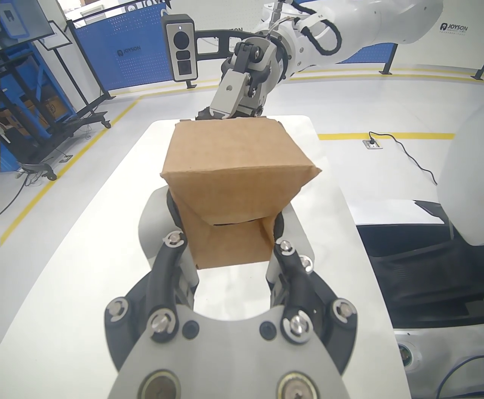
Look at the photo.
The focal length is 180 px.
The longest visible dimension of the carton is 10.3 cm.
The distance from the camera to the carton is 8.9 cm.
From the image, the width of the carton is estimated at 6.7 cm.
